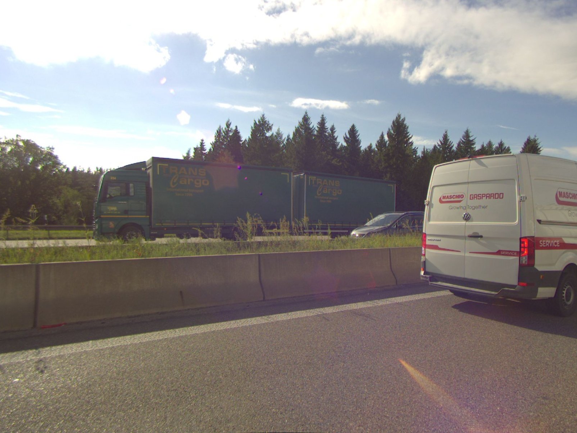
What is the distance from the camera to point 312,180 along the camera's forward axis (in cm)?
2189

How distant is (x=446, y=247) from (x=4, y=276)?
21.0ft

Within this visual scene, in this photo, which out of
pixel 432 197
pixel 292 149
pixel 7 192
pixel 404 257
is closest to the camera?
pixel 432 197

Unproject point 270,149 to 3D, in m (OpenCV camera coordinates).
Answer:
(-3.54, -12.64, 70.02)

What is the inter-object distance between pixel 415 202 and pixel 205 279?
3859 mm

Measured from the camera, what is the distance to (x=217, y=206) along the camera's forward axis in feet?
59.8

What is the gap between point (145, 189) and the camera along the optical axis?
16.5 m

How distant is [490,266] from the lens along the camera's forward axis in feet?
16.6

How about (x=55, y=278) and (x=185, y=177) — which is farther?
(x=185, y=177)

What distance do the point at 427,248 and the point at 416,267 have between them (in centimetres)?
40

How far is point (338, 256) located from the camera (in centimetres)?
776

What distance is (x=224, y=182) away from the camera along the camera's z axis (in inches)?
728

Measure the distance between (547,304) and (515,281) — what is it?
1006 millimetres

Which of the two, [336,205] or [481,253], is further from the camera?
[336,205]

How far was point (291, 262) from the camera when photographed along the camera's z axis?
716 centimetres

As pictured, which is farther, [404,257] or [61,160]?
[61,160]

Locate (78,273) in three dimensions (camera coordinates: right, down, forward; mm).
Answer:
(-3101, 805, 5190)

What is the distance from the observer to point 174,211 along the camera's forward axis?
56.6 ft

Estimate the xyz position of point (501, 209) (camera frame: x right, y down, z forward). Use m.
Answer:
(2.99, -0.09, 5.02)

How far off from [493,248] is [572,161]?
276cm

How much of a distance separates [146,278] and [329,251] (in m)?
3.70

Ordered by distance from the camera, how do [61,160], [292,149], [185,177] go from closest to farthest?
[185,177] < [61,160] < [292,149]

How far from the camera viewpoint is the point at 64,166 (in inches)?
2232
